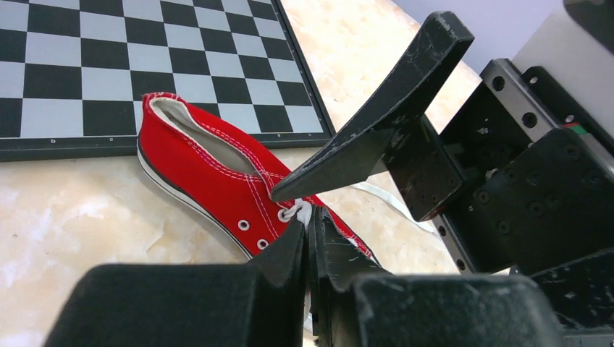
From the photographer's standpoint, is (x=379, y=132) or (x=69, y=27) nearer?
(x=379, y=132)

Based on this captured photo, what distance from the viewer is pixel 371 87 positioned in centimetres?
45.8

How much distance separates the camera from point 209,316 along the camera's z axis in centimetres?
3.3

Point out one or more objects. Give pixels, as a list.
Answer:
- white lace (300, 211)

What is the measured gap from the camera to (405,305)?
0.110ft

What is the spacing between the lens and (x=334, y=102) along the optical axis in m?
0.407

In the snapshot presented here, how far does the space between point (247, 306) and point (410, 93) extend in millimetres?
126

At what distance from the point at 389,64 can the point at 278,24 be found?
20.2 cm

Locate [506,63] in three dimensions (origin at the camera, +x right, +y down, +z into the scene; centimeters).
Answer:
(8.0, -4.5, 12.8)

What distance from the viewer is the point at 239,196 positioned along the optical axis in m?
0.209

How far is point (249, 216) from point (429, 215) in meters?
0.115

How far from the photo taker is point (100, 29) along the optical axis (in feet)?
0.940

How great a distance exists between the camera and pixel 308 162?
0.166 m

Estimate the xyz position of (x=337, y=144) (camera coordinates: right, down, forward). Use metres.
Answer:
(0.013, -0.014, 0.157)

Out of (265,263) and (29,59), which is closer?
(265,263)

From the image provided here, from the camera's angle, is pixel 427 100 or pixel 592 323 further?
pixel 427 100

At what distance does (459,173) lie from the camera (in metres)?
0.150

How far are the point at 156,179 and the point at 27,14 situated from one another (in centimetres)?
19.3
